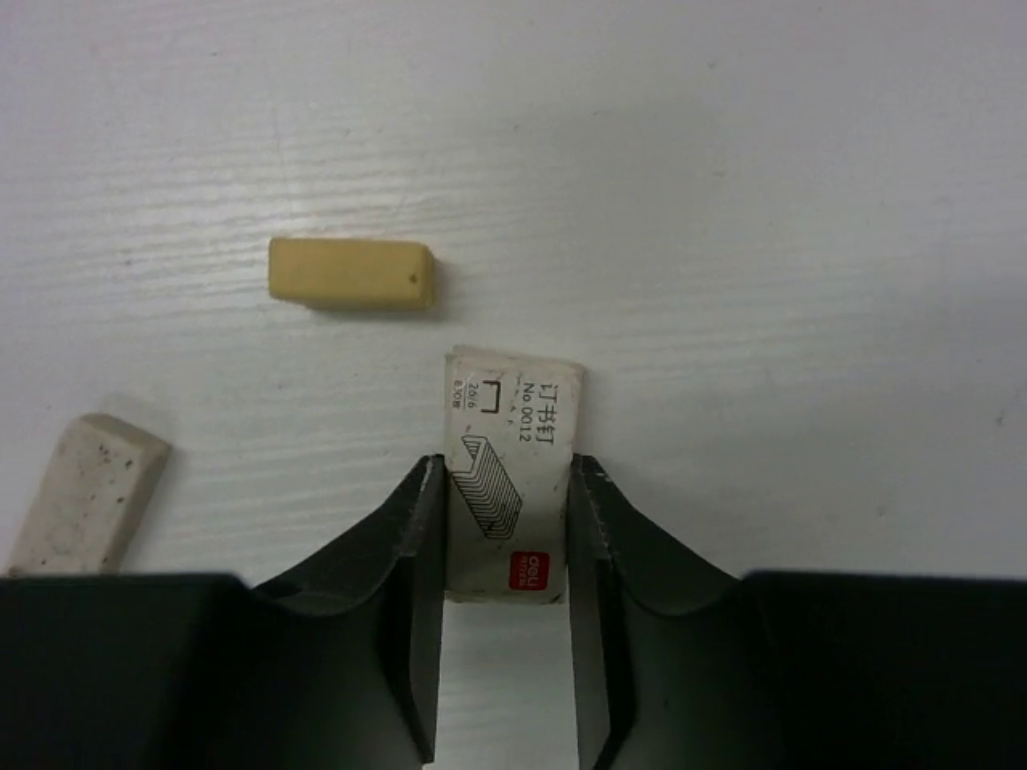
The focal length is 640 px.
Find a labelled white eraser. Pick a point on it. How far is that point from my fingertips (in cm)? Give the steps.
Where the fingertips would meet: at (508, 471), depth ≈ 14.9 cm
Labelled white eraser: at (105, 469), depth ≈ 14.1 cm
Ahead = object depth − fingertip depth = 14.1 − 14.9 = -0.8 cm
Right of the fingertips ≈ -9.1 cm
Down from the fingertips ≈ -0.1 cm
Total distance = √(ahead² + right² + down²) = √((-0.8)² + (-9.1)² + (-0.1)²) = 9.1 cm
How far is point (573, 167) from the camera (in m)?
0.149
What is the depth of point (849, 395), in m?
0.151
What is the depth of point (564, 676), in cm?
15.3
